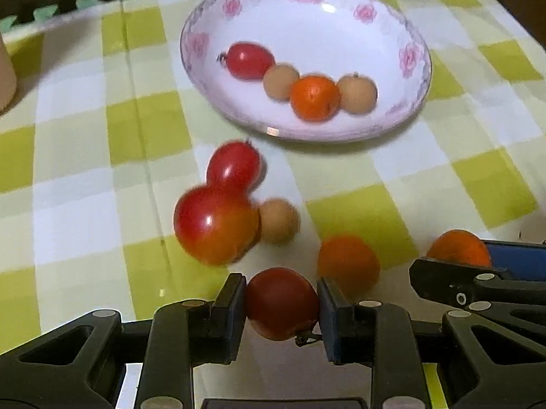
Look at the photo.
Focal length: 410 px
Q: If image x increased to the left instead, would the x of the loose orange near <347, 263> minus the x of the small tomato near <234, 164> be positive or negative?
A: negative
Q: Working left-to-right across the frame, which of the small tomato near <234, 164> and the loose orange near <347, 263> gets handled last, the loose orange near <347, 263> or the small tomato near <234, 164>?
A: the loose orange
